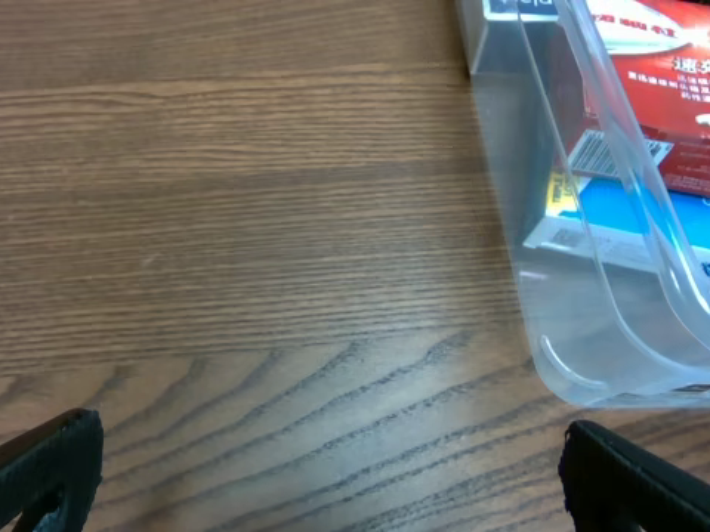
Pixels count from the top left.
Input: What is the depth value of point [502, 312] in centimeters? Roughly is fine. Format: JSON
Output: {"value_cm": 21}
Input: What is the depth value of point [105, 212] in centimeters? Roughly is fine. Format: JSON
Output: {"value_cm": 22}
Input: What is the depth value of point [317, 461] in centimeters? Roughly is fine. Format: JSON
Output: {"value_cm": 17}
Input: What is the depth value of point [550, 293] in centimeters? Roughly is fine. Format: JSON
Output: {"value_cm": 21}
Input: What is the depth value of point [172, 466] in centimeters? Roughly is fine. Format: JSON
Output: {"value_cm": 17}
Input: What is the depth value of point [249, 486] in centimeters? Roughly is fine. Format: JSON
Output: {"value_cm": 17}
